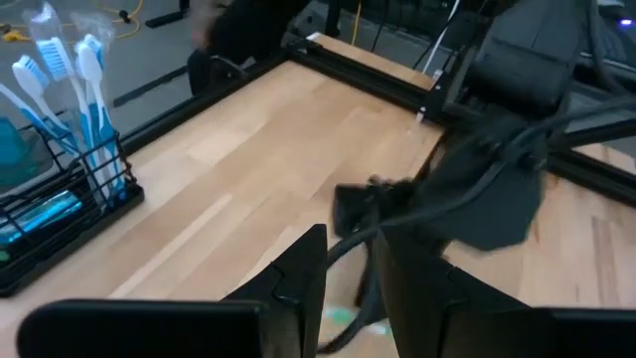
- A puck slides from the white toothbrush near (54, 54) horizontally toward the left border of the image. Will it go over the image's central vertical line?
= no
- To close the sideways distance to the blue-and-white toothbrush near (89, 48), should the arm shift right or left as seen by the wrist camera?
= left
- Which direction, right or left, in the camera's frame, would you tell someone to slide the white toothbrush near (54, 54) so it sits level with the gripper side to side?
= right
